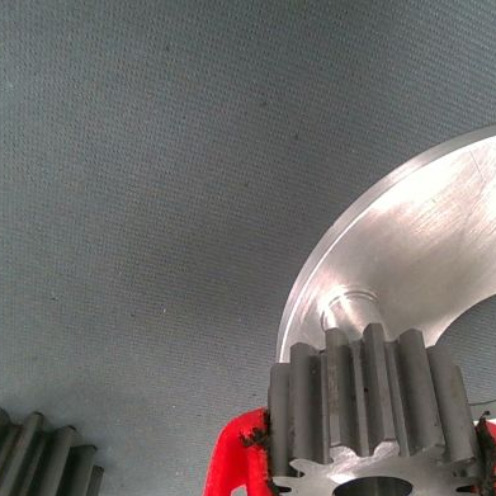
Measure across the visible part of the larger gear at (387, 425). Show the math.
Real size ≈ 3.5 cm
Edges: (271, 435), (469, 418)
Apparent size = √((469 - 271)² + (435 - 418)²) = 199 px
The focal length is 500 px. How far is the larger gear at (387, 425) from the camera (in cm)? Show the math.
Depth = focal length × real size / apparent size = 500 × 3.5 / 199 = 8.8 cm
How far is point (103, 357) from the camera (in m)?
0.135
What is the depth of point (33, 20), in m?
0.092
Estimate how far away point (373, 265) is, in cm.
12.7
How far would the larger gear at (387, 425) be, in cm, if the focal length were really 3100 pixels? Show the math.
Depth = focal length × real size / apparent size = 3100 × 3.5 / 199 = 54.5 cm
